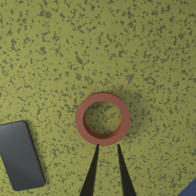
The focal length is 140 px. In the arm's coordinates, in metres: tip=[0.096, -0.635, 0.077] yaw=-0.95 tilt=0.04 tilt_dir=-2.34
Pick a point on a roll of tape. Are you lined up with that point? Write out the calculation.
Roll of tape: at (101, 137)
Spot straight below the gripper: (108, 116)
Error right in the picture ≈ -0.014 m
Error up in the picture ≈ -0.040 m
Picture right, in the arm's axes = (cos(yaw), sin(yaw)) = (cos(-0.95), sin(-0.95)) = (0.582, -0.813)
Picture up, in the arm's axes = (-sin(yaw), cos(yaw)) = (0.813, 0.582)
Move = error right × picture right + error up × picture up = -0.014 × (0.582, -0.813) + (-0.040) × (0.813, 0.582) = (-0.041, -0.012) m
Goal = tip + move = (0.096, -0.635) + (-0.041, -0.012) = (0.055, -0.647) m
Length of the move = √((-0.041)² + (-0.012)²) = 0.043 m
Lined up (within 0.02 m)? 0.043 ≥ 0.02, so no
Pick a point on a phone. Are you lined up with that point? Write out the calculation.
Phone: at (19, 155)
Spot straight below the gripper: (108, 116)
Error right in the picture ≈ -0.189 m
Error up in the picture ≈ -0.086 m
Picture right, in the arm's axes = (cos(yaw), sin(yaw)) = (cos(-0.95), sin(-0.95)) = (0.582, -0.813)
Picture up, in the arm's axes = (-sin(yaw), cos(yaw)) = (0.813, 0.582)
Move = error right × picture right + error up × picture up = -0.189 × (0.582, -0.813) + (-0.086) × (0.813, 0.582) = (-0.180, 0.104) m
Goal = tip + move = (0.096, -0.635) + (-0.180, 0.104) = (-0.084, -0.531) m
Length of the move = √((-0.180)² + 0.104²) = 0.208 m
Lined up (within 0.02 m)? 0.208 ≥ 0.02, so no
